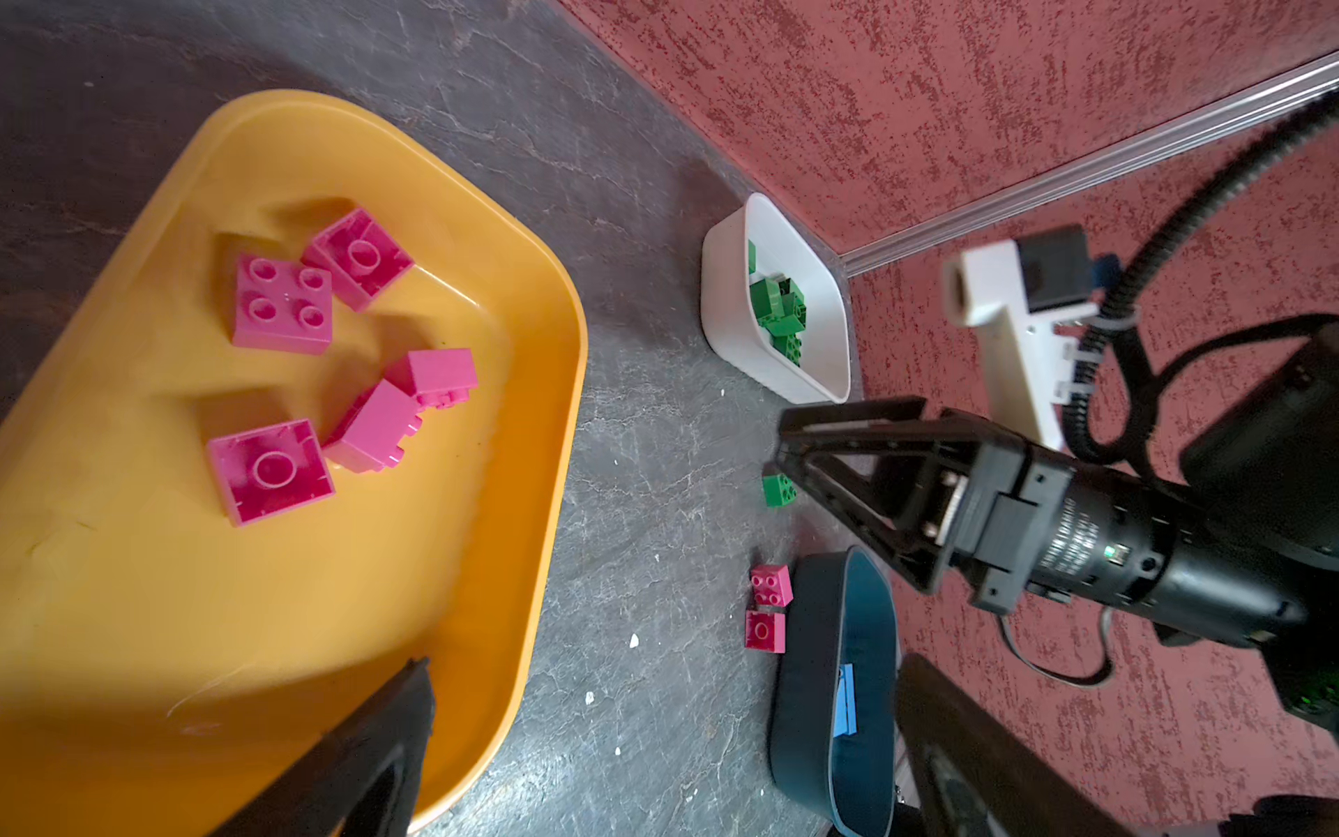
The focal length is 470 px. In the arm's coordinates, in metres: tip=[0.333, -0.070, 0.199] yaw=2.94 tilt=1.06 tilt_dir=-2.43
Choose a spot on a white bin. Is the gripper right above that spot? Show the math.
White bin: pixel (811, 381)
Going straight down, the gripper lands at: (354, 625)
Offset right in the image ≈ 0.375 m
Offset up in the image ≈ 0.200 m
Image right, in the arm's axes = (cos(yaw), sin(yaw)) = (cos(2.94), sin(2.94)) = (-0.980, 0.200)
Image up, in the arm's axes = (-sin(yaw), cos(yaw)) = (-0.200, -0.980)
Move = offset right * image right + offset up * image up = 0.375 * (-0.980, 0.200) + 0.200 * (-0.200, -0.980) = (-0.407, -0.121) m
New position = tip + move = (0.333, -0.070) + (-0.407, -0.121) = (-0.074, -0.191) m
Distance to move = sqrt((-0.407)^2 + (-0.121)^2) = 0.425 m
Lined up (within 0.02 m)? 0.425 >= 0.02, so no
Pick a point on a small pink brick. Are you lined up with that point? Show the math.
Small pink brick: pixel (351, 248)
Going straight down, the gripper lands at: (354, 625)
Offset right in the image ≈ -0.035 m
Offset up in the image ≈ 0.155 m
Image right, in the arm's axes = (cos(yaw), sin(yaw)) = (cos(2.94), sin(2.94)) = (-0.980, 0.200)
Image up, in the arm's axes = (-sin(yaw), cos(yaw)) = (-0.200, -0.980)
Move = offset right * image right + offset up * image up = -0.035 * (-0.980, 0.200) + 0.155 * (-0.200, -0.980) = (0.003, -0.159) m
New position = tip + move = (0.333, -0.070) + (0.003, -0.159) = (0.336, -0.229) m
Distance to move = sqrt(0.003^2 + (-0.159)^2) = 0.159 m
Lined up (within 0.02 m)? 0.159 >= 0.02, so no
